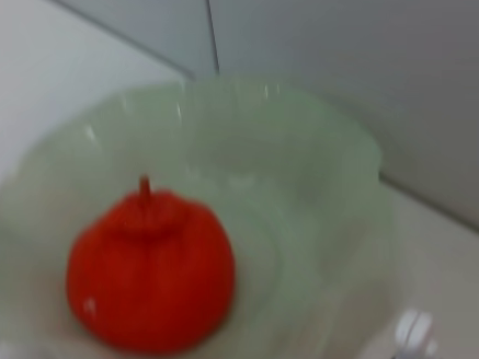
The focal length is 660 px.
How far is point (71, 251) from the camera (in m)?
0.344
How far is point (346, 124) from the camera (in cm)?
40.3
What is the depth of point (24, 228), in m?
0.370
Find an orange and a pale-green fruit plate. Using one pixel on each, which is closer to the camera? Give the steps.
Orange: at (151, 278), depth ≈ 32.8 cm
Pale-green fruit plate: at (338, 169), depth ≈ 39.8 cm
Comparison: 32.8 < 39.8
Closer to the camera: orange
